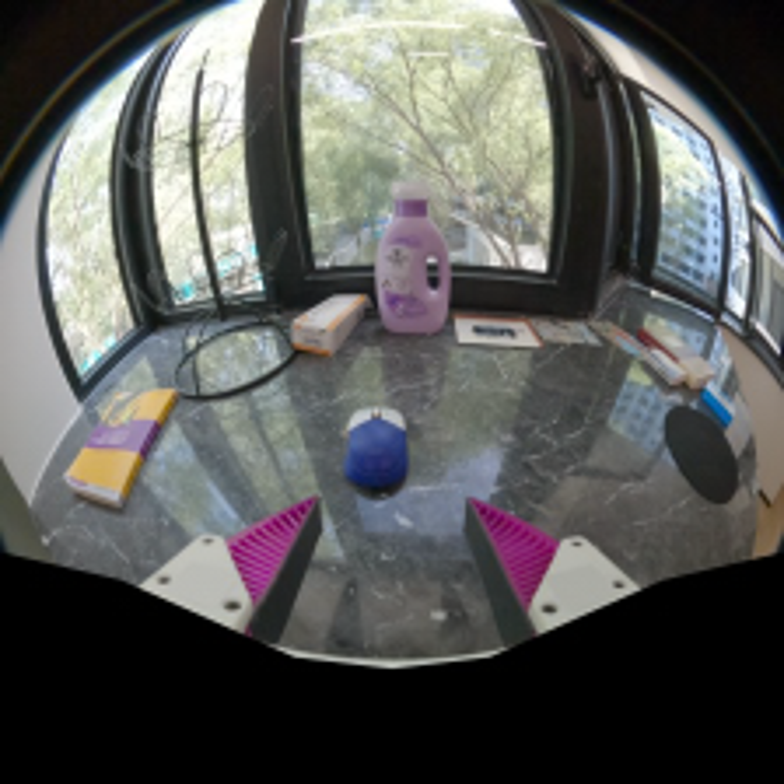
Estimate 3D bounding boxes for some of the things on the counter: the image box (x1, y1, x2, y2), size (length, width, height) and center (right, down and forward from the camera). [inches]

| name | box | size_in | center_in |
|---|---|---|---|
| blue computer mouse | [343, 406, 410, 490] | [3.4, 2.5, 1.6] | [-0.6, 2.2, 12.2] |

